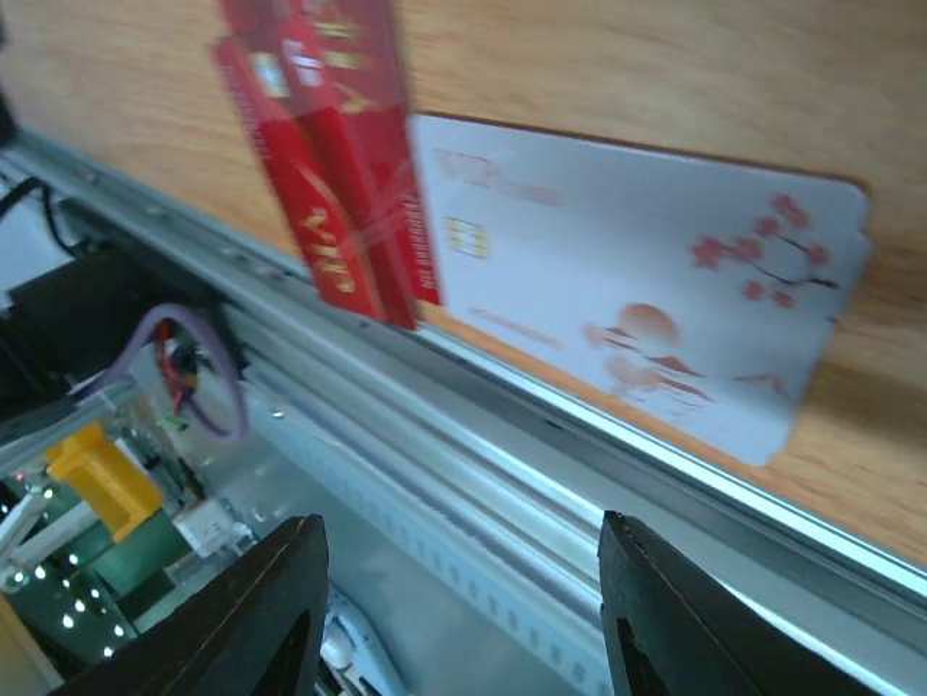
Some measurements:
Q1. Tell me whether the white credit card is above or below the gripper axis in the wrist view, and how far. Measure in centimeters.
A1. A correction of 3.8 centimeters up.

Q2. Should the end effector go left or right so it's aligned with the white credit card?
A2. Right, no doubt.

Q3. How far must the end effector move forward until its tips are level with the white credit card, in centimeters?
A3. 2.4 centimeters forward.

